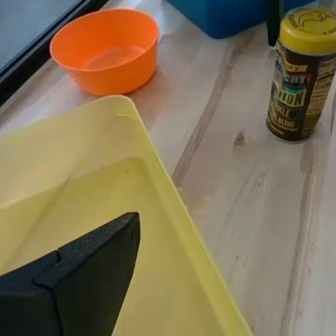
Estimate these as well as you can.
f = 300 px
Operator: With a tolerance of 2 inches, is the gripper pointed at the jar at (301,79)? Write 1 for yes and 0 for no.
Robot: 0
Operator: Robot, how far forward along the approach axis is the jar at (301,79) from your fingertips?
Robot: 5.7 inches
